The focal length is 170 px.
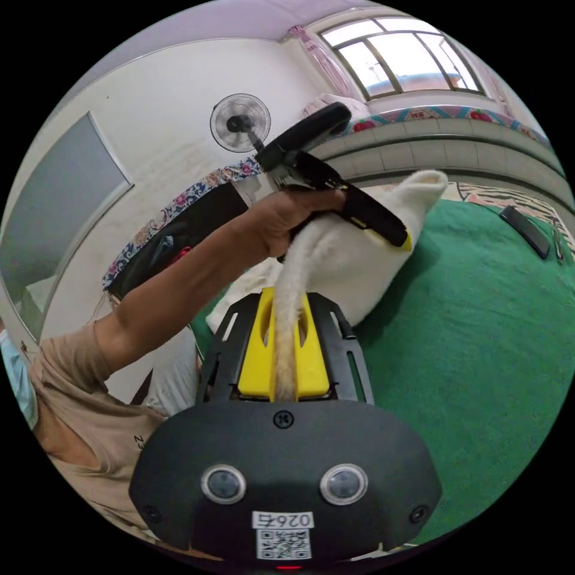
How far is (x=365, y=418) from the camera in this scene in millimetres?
43

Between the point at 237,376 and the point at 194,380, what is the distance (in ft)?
1.915

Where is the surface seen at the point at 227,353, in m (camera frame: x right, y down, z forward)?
(-0.028, 0.029, 0.073)

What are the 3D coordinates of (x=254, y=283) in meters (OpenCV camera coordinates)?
(-0.118, -0.030, 0.571)

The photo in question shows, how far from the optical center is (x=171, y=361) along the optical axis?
466 mm

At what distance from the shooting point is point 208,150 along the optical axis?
1287 millimetres

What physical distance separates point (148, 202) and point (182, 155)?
0.597 meters

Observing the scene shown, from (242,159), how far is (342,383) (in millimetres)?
2108

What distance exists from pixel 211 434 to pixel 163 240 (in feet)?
3.189

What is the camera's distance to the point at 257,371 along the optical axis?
6.7 centimetres

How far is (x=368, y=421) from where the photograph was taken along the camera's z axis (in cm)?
4.2

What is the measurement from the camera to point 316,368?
6.7cm

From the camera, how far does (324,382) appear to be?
0.062m

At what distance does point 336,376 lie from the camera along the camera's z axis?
0.209 ft

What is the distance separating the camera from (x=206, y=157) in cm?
130.1

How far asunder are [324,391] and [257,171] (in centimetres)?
210.9

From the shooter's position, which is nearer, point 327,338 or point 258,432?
point 258,432

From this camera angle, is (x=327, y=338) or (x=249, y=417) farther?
(x=327, y=338)

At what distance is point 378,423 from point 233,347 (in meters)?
0.069

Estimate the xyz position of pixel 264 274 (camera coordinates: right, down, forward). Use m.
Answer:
(-0.082, -0.058, 0.570)
